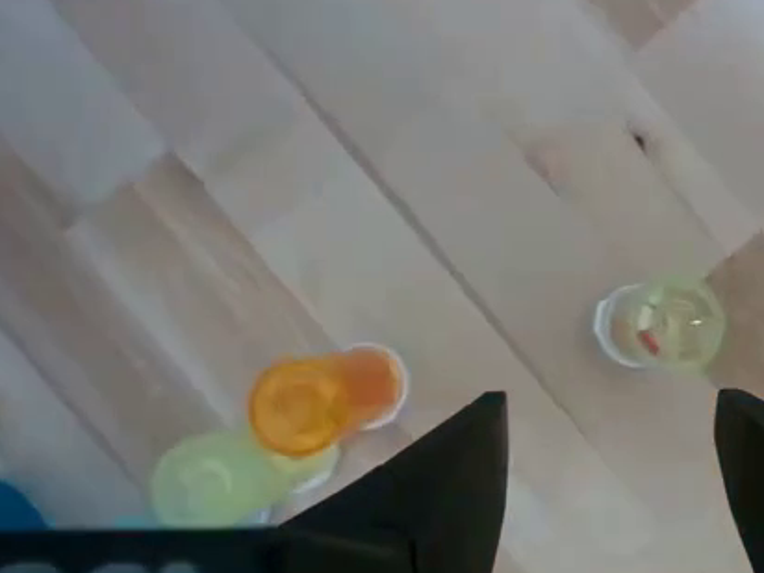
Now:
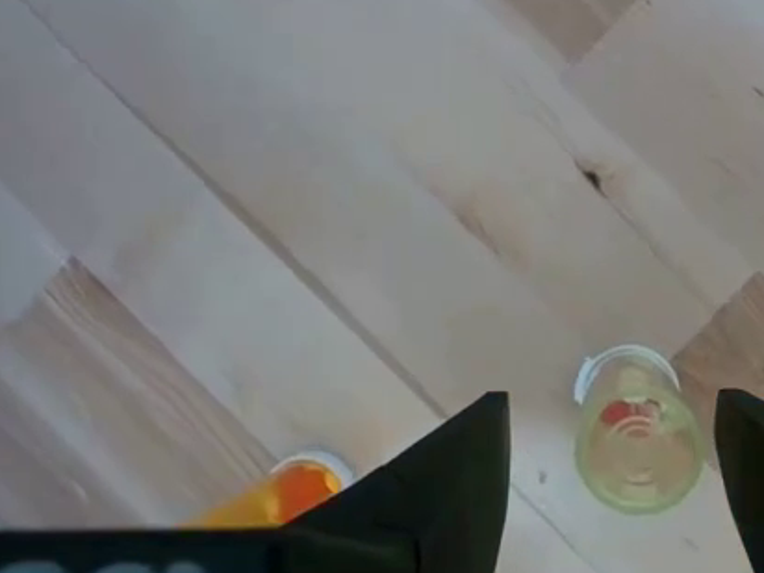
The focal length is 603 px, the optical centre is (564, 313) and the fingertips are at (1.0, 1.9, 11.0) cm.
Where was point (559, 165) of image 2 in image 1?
[614, 128]
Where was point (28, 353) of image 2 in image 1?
[110, 231]
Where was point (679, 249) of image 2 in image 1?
[702, 205]
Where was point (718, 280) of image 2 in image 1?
[730, 233]
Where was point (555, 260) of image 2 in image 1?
[602, 203]
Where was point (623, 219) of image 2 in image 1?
[661, 177]
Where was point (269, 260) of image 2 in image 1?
[356, 175]
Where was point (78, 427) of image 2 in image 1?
[149, 304]
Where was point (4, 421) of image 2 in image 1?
[76, 292]
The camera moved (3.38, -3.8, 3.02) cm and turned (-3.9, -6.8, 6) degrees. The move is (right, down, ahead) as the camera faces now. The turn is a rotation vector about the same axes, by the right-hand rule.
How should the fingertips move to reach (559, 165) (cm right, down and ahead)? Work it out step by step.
Match in image 1: (614, 128)
Lens distortion: small
With the camera's turn undone = (614, 128) rotated by (3.9, 6.8, -6) degrees = (666, 71)
Parallax in x = 666 - 559 = 107 px
Pixels from centre = 666 - 564 = 102 px
Depth = (focal length × move right - pixels from centre × move ahead) / parallax = (603 × 3.38 - 102 × 3.02) / 107 = (2038.14 - 308.04) / 107 = 1730.1 / 107 = 16.2 cm
Right of the camera = (x - centre x) × depth / focal length = (559 - 564) × 16.2 / 603 = -0.1 cm
Down from the camera = (y - centre y) × depth / focal length = (165 - 313) × 16.2 / 603 = -4.0 cm
Offset = (right, down, depth) - fingertips = (-0.1, -4.0, 16.2) - (1.0, 1.9, 11.0) = (-1.1, -5.9, 5.2) cm
Would the fingertips close on that exact spot? no
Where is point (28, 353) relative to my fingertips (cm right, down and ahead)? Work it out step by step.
Match in image 1: (110, 231)
Lens distortion: small
With the camera's turn undone = (110, 231) rotated by (3.9, 6.8, -6) degrees = (203, 238)
Parallax in x = 203 - 28 = 175 px
Pixels from centre = 203 - 564 = -361 px
Depth = (focal length × move right - pixels from centre × move ahead) / parallax = (603 × 3.38 - (-361) × 3.02) / 175 = (2038.14 - (-1090.22)) / 175 = 3128.36 / 175 = 17.9 cm
Right of the camera ≈ -16.2 cm
Down from the camera ≈ 1.2 cm
Offset = (right, down, depth) - fingertips = (-16.2, 1.2, 17.9) - (1.0, 1.9, 11.0) = (-17.2, -0.7, 6.9) cm
Would the fingertips close on that exact spot? no
